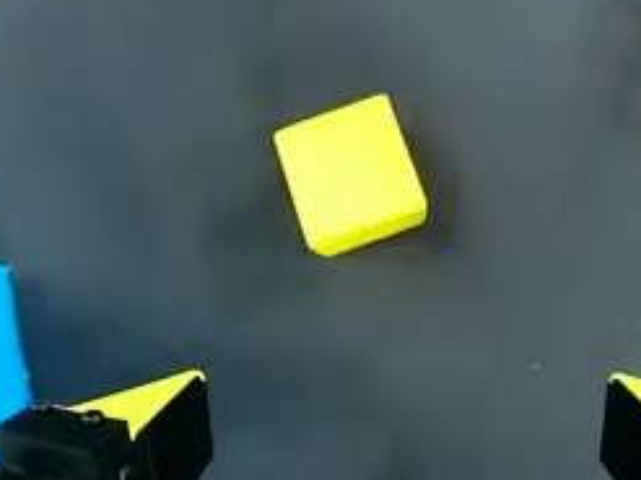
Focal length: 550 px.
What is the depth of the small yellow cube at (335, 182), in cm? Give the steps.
Physical size ≈ 3.0 cm
Edge pixels: (291, 199), (410, 155)
Size in the image = sqrt((410 - 291)^2 + (199 - 155)^2) = 127 px
Depth = focal length * physical size / size in the image = 550 * 3.0 / 127 = 13.0 cm
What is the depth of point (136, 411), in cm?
8.1
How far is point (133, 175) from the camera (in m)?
0.161
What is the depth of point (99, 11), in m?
0.174
